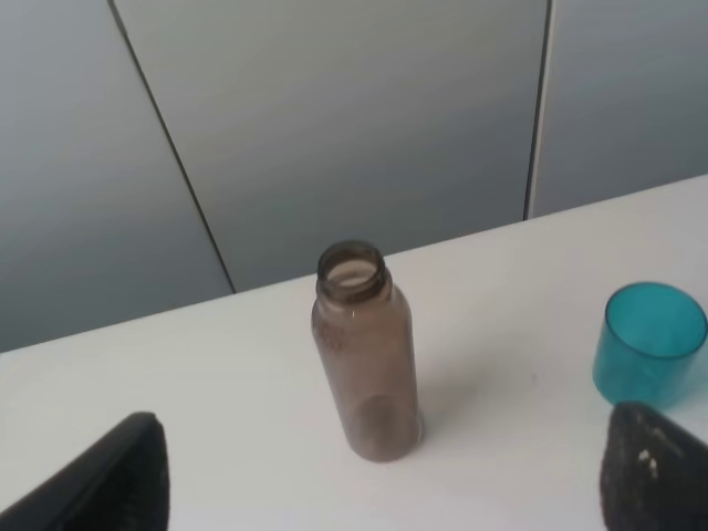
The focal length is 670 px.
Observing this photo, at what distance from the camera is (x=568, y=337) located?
0.588 meters

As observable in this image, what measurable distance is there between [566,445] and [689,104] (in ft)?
1.616

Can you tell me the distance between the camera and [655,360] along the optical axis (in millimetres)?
468

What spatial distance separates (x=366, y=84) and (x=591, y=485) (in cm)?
42.6

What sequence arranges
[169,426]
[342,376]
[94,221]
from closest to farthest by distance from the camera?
[342,376]
[169,426]
[94,221]

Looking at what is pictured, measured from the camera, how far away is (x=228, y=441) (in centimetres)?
55.2

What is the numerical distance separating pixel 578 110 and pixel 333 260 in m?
0.500

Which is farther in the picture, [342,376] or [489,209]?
[489,209]

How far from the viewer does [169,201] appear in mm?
769

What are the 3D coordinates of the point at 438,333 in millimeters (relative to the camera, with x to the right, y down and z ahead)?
(77, 64, 603)

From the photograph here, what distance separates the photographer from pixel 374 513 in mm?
504

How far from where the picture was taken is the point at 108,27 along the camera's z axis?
60.9cm

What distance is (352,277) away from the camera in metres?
0.389

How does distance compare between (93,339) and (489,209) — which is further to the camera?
(489,209)

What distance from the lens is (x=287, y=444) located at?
1.792ft

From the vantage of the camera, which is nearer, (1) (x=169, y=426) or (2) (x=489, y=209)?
(1) (x=169, y=426)

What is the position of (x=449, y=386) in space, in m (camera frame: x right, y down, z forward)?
(0.082, 0.105, 0.567)

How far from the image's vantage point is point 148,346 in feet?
2.043

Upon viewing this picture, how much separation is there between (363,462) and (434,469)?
55 mm

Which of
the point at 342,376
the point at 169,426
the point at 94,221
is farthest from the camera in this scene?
the point at 94,221

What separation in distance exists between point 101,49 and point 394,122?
29.8 cm

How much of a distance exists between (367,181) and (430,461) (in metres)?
0.366

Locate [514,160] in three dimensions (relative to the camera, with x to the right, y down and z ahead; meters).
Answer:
(0.195, -0.121, 0.811)
